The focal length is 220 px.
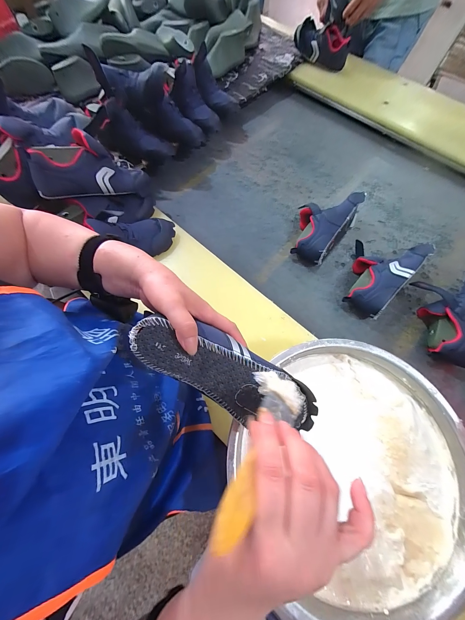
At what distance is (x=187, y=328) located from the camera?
225 mm

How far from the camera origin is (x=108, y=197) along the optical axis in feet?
1.586

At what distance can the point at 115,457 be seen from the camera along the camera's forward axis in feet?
0.691

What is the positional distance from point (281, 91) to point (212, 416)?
1.077 metres

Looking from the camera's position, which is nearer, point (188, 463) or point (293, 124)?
point (188, 463)

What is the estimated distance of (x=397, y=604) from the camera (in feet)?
0.890

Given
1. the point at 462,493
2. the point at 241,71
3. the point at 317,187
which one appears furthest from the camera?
the point at 241,71

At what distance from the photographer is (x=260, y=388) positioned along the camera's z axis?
0.252 metres

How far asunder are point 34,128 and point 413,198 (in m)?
0.945

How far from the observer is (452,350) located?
457mm

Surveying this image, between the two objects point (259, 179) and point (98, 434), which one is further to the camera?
point (259, 179)

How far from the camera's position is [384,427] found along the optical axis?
1.145ft

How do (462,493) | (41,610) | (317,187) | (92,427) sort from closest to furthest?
(41,610) < (92,427) < (462,493) < (317,187)

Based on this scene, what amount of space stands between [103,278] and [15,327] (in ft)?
0.378

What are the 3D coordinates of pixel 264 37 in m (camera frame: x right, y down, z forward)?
(0.116, -0.999, 0.820)

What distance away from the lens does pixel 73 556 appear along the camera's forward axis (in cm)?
15.5

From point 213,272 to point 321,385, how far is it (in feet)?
1.076

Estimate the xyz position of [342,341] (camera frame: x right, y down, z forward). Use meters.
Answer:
(0.182, 0.053, 0.369)

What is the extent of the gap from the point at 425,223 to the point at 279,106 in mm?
640

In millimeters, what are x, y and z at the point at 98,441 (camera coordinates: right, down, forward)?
(-121, 118, 201)

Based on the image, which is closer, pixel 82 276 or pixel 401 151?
pixel 82 276

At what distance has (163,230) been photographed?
0.516 m

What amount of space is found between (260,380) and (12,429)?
0.654ft
